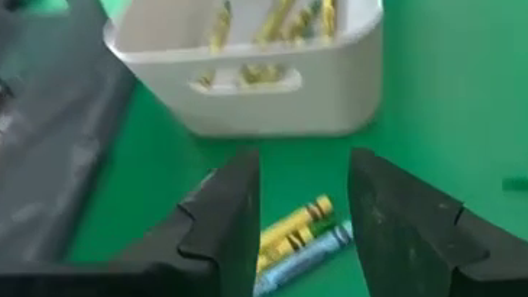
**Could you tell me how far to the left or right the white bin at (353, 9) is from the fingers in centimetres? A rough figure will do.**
right by 5 cm

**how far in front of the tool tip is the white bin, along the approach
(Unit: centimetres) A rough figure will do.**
approximately 22 cm

